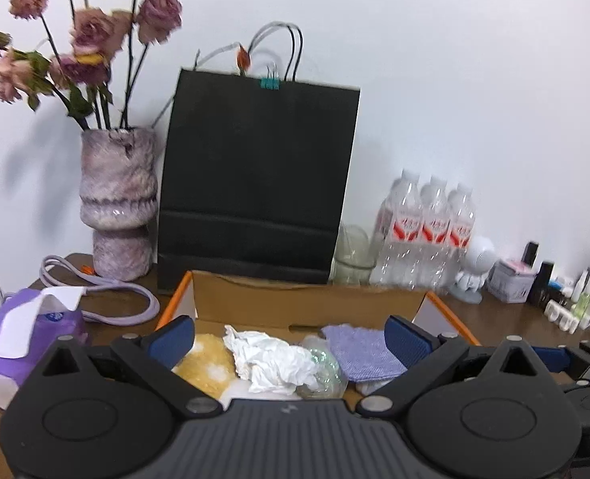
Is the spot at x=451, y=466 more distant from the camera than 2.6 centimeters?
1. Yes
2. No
1.
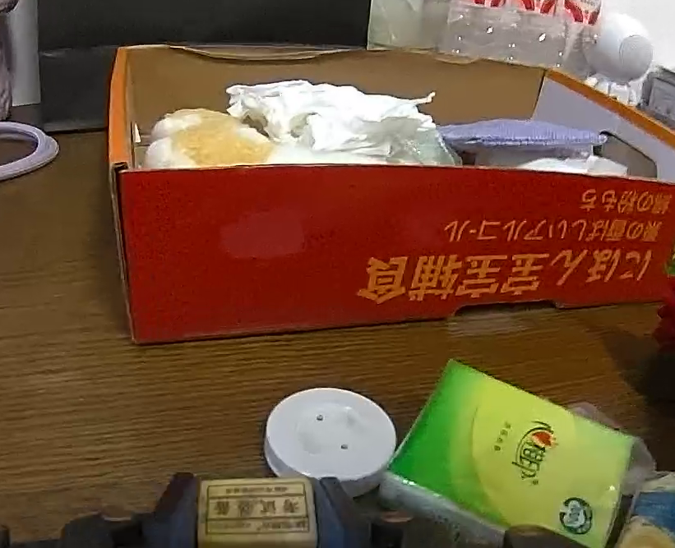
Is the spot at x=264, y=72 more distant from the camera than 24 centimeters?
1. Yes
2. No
1.
